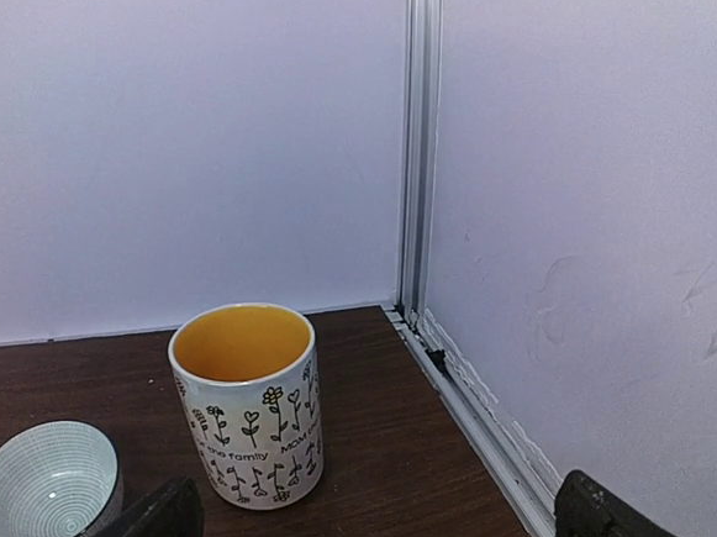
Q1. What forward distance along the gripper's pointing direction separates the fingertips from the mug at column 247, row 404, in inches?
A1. approx. 3.9 inches

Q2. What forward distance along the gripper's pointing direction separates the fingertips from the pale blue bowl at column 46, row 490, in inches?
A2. approx. 2.7 inches

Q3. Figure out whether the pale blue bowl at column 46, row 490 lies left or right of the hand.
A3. left

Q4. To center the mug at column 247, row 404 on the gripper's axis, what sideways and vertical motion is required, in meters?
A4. left by 0.066 meters; down by 0.054 meters

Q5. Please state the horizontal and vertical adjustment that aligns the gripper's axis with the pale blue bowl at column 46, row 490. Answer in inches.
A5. left by 9.2 inches; down by 5.3 inches

